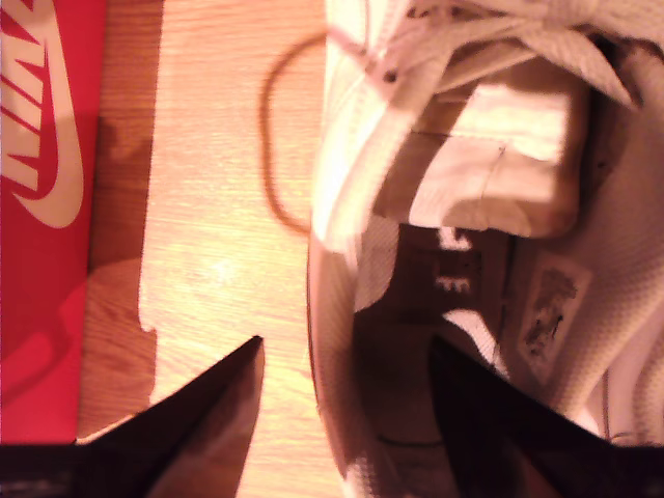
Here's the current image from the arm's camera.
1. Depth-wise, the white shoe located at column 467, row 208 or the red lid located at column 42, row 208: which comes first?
the white shoe
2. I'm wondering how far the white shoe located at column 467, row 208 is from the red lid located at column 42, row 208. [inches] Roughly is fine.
6 inches
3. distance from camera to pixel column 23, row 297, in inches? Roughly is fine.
7 inches
